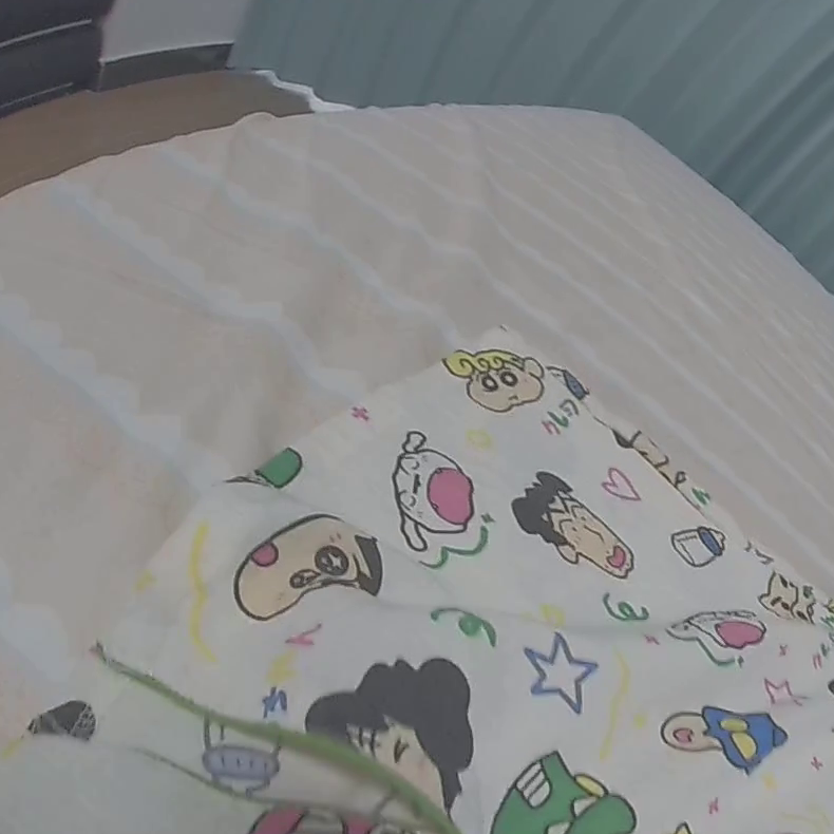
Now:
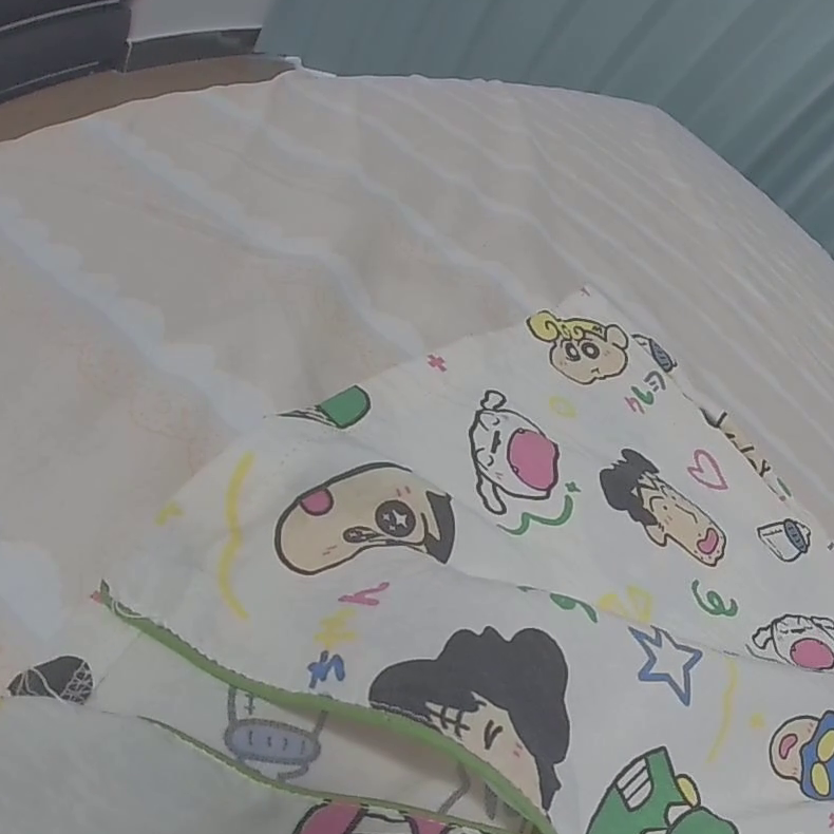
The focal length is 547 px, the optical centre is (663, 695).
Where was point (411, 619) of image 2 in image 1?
[338, 655]
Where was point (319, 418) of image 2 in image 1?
[259, 481]
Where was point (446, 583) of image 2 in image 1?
[369, 620]
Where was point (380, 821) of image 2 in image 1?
[318, 821]
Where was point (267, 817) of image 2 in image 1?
[229, 821]
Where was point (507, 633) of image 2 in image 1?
[415, 663]
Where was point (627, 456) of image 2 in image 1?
[542, 479]
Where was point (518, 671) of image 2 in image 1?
[425, 695]
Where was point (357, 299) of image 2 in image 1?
[303, 358]
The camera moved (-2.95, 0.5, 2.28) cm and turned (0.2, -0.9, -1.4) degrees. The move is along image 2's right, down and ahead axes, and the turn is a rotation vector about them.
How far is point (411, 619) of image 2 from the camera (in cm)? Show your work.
Match in image 1: (338, 655)
Lens distortion: too large to triangulate
Estimated depth ≈ 12.8 cm
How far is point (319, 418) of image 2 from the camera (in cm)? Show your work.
Match in image 1: (259, 481)
Lens distortion: too large to triangulate
Estimated depth ≈ 13.3 cm
